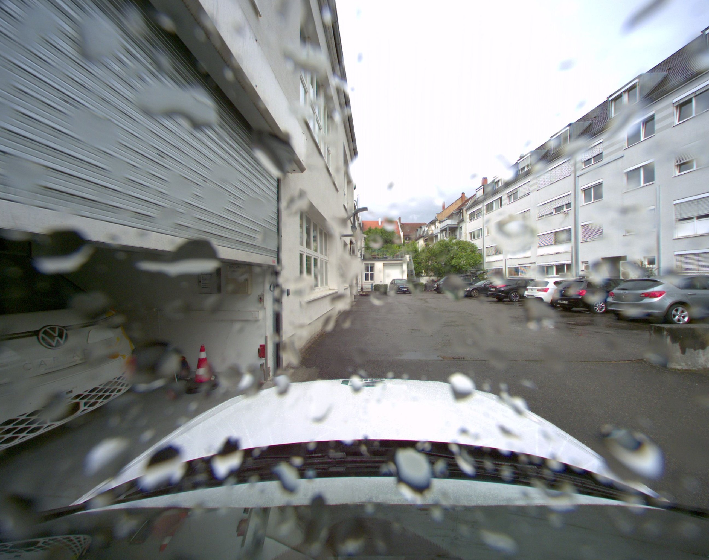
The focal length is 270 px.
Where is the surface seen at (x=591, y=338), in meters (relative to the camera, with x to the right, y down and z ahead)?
(5.45, 1.38, 6.24)

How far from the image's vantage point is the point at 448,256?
38.4 m

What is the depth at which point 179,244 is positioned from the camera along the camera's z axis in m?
1.98

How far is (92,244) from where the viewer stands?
1364mm

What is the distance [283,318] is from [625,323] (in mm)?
10421

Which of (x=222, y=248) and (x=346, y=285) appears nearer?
(x=222, y=248)

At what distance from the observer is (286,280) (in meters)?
4.33

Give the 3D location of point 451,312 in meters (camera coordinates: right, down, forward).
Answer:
(4.07, 1.47, 11.72)

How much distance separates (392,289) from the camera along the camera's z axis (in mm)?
27950

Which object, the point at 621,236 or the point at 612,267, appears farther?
the point at 612,267

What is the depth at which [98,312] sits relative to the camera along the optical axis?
2.88 m

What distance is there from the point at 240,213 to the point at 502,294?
16871mm

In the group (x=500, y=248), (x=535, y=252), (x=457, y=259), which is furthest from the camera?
(x=457, y=259)

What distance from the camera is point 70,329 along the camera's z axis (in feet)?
8.24

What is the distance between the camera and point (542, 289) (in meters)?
13.3

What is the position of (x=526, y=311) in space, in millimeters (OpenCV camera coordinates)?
(7442, 1442, 11801)

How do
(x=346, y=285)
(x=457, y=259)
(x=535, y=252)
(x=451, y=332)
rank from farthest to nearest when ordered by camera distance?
(x=457, y=259), (x=535, y=252), (x=346, y=285), (x=451, y=332)

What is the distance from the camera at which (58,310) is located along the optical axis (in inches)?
100

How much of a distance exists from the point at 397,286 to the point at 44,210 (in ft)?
84.9

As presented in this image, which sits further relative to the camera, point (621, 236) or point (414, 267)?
point (414, 267)

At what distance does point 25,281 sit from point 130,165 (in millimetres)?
2366

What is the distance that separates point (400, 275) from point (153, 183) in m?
32.8

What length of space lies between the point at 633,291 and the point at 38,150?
12.6m
